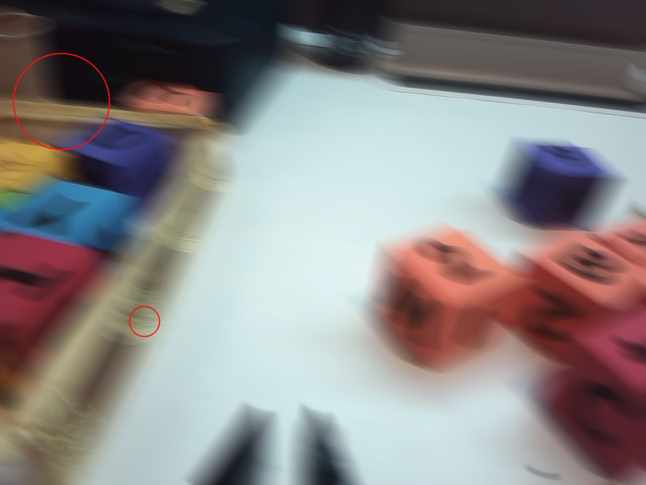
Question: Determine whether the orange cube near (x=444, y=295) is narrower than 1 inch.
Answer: No

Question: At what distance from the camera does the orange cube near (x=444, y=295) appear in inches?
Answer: 8.9

